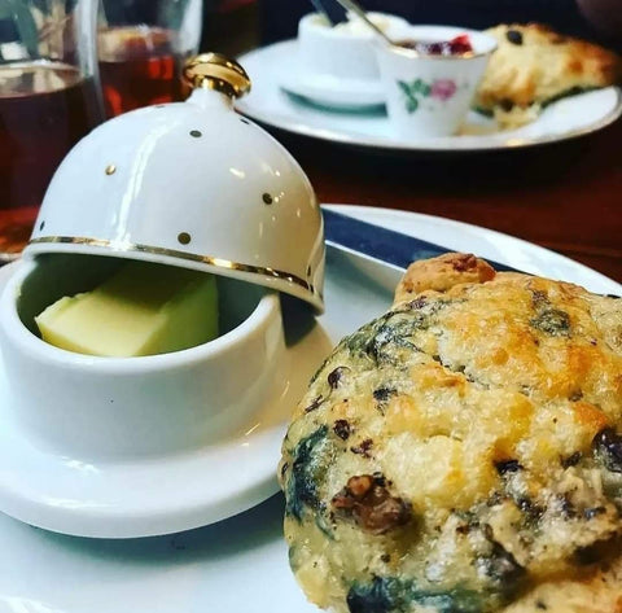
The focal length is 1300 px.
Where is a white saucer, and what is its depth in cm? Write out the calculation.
Location: (328, 86)
Endpoints: (277, 71), (384, 103)
Apparent size = sqrt((384 - 277)**2 + (103 - 71)**2) = 112 px
Real size ~ 5.9 cm
Depth = focal length * real size / apparent size = 1300 * 5.9 / 112 = 68.5 cm
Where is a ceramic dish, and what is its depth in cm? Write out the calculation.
Location: (338, 61)
Endpoints: (283, 86), (407, 27)
Apparent size = sqrt((407 - 283)**2 + (86 - 27)**2) = 137 px
Real size ~ 7.5 cm
Depth = focal length * real size / apparent size = 1300 * 7.5 / 137 = 71.2 cm
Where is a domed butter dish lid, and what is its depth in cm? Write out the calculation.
Location: (189, 191)
Endpoints: (57, 170), (319, 214)
Apparent size = sqrt((319 - 57)**2 + (214 - 170)**2) = 266 px
Real size ~ 8.6 cm
Depth = focal length * real size / apparent size = 1300 * 8.6 / 266 = 42.0 cm
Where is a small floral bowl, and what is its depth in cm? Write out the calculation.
Location: (432, 80)
Endpoints: (393, 125), (476, 31)
Apparent size = sqrt((476 - 393)**2 + (125 - 31)**2) = 125 px
Real size ~ 6.1 cm
Depth = focal length * real size / apparent size = 1300 * 6.1 / 125 = 63.4 cm
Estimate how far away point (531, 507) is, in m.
0.349
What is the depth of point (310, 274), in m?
0.443
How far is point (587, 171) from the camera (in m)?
0.634
